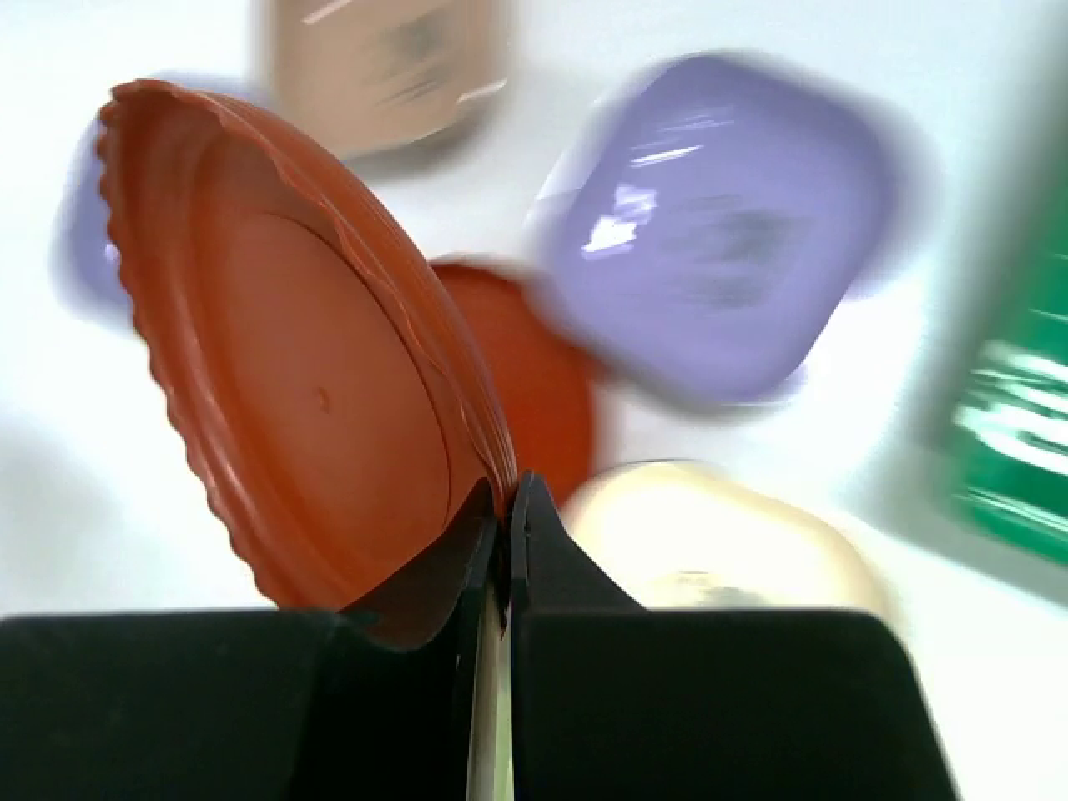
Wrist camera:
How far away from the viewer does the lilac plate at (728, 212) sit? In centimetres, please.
31.4 centimetres
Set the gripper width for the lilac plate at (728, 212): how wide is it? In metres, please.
0.135 metres
